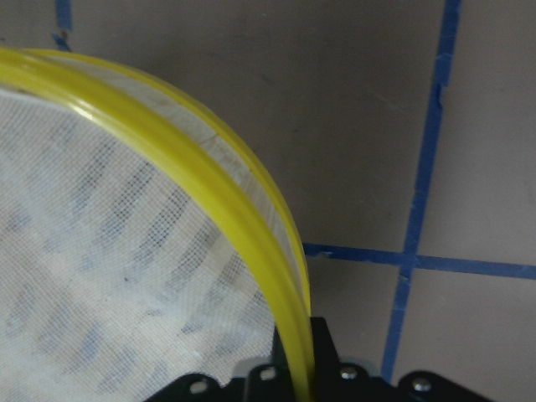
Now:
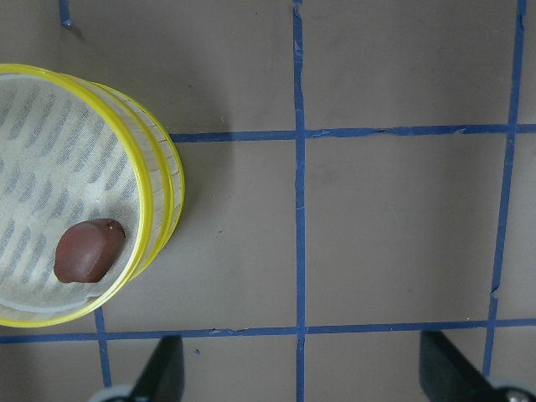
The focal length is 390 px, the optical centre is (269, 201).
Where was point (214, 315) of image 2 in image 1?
out of view
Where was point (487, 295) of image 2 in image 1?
out of view
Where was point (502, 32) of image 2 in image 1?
[402, 111]
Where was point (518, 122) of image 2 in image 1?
[416, 255]
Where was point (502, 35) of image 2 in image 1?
[402, 117]
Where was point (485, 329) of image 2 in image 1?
out of view
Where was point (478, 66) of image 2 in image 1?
[356, 163]
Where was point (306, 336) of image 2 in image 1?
out of view
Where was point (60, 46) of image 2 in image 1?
out of view
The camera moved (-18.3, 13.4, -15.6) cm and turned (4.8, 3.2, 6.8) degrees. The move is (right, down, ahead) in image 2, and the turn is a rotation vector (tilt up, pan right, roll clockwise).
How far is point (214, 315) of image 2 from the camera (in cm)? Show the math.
In image 1: out of view, so can't triangulate
Depth ≈ 47.4 cm
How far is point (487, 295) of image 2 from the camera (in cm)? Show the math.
In image 1: out of view, so can't triangulate
Depth ≈ 47.2 cm
